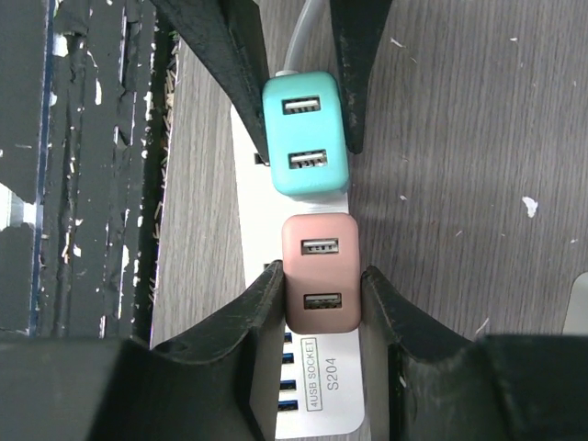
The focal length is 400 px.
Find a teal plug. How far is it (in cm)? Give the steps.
Pixel: (301, 103)
Endpoints: (297, 73), (312, 196)
Apparent size = √((312 − 297)² + (196 − 73)²) = 124 px
True size ≈ 4.1 cm
Distance from the camera = focal length × true size / apparent size = 400 × 4.1 / 124 = 13.2 cm
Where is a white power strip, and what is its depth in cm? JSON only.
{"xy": [322, 369], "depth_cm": 17.8}
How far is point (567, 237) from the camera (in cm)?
19.6
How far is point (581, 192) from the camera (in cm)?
19.4
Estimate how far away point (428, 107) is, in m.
0.20
